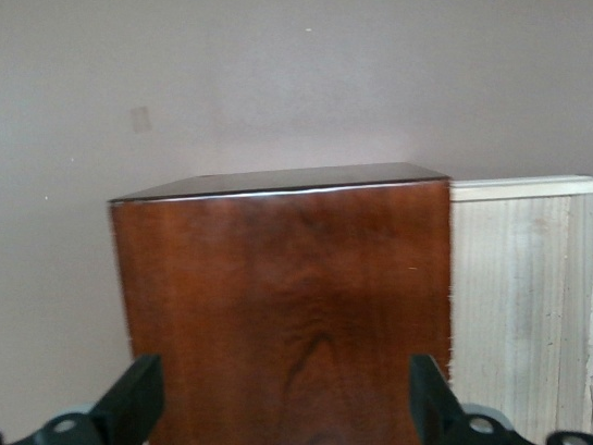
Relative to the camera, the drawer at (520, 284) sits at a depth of 16.8 inches.
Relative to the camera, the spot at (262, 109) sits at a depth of 19.7 inches.
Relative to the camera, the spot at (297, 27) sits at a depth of 18.8 inches.
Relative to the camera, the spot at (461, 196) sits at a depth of 16.3 inches.
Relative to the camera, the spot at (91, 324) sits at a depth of 22.5 inches.
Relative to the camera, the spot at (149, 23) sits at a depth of 19.3 inches.
